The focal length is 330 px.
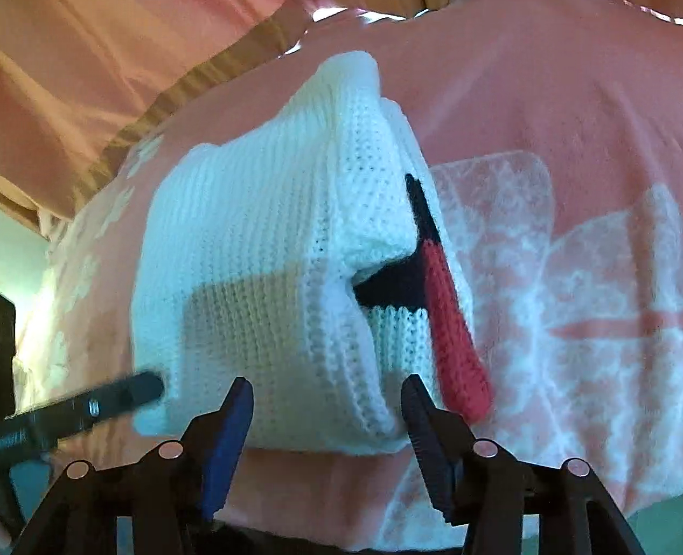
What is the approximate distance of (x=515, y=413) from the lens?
0.118 meters

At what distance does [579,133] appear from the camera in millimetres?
163

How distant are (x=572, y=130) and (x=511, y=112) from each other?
48mm

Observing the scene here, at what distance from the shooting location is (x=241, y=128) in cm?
36.3

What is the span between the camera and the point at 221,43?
1.435 feet

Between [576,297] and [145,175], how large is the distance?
587 millimetres

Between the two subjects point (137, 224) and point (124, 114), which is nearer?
point (137, 224)

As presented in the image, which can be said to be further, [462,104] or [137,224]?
[137,224]

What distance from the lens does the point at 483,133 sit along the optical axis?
0.660 feet

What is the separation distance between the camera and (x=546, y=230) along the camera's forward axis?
154 millimetres

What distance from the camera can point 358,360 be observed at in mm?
107

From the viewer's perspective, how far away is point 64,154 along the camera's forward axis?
49.9cm

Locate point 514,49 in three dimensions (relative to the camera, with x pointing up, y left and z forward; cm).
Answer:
(22.9, -17.3, 23.7)

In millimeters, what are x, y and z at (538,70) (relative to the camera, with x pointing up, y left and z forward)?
(184, -173, 208)

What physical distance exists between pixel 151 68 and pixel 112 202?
265 mm

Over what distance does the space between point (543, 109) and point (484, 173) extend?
0.080 metres
